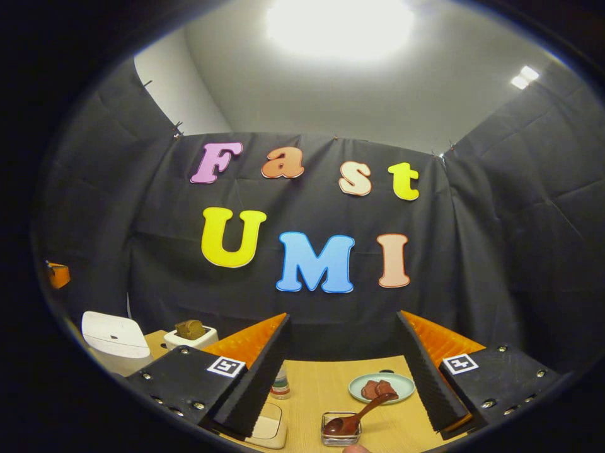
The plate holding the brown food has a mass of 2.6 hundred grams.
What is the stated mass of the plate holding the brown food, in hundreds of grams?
The stated mass of the plate is 2.6 hundred grams.

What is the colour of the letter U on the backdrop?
Yellow.

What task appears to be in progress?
Handling food items on a tabletop.

Quick one: the spot at pixel 319,355 nearer the lens than the toaster at pixel 200,341?
No

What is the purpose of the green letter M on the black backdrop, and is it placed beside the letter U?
The letter M is blue, not green.

When you look at this picture and think about how far things are from the camera, which would you say is nearer, the spot at pixel 425,270 or the spot at pixel 283,99?
The spot at pixel 425,270

